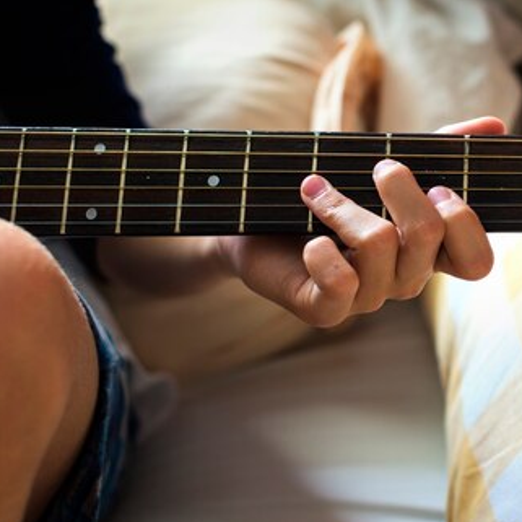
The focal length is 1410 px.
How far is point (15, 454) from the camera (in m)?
0.590
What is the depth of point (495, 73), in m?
0.947
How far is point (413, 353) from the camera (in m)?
0.892
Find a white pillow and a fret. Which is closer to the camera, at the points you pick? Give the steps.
White pillow: at (228, 91), depth ≈ 87.3 cm
Fret: at (91, 181), depth ≈ 66.7 cm
Compare the depths: 66.7 < 87.3
Closer: fret
